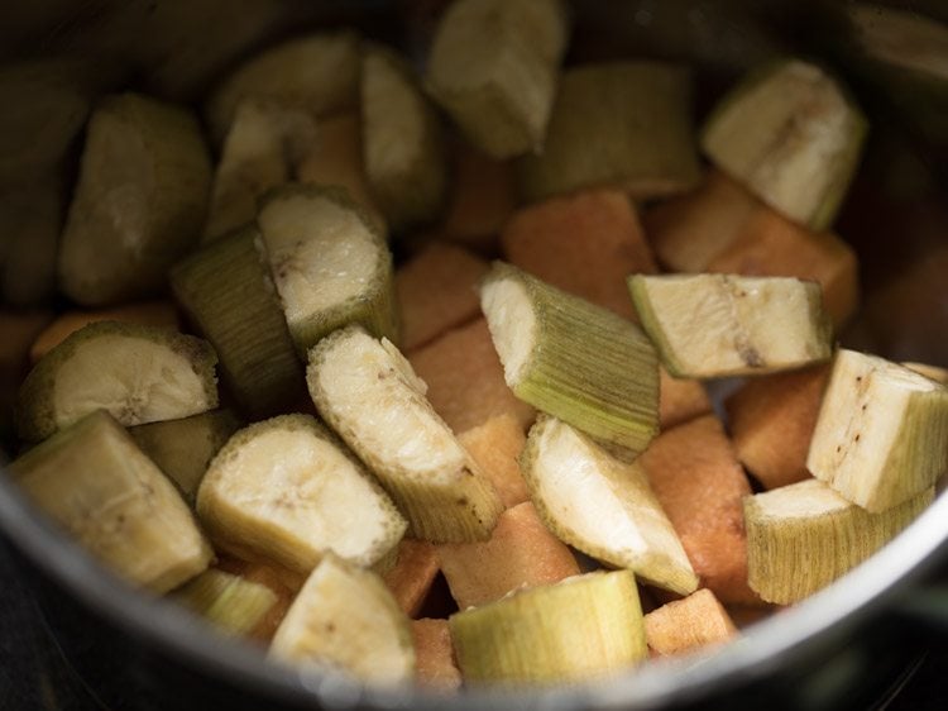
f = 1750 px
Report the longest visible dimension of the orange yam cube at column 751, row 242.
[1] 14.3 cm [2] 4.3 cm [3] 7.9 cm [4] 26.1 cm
2
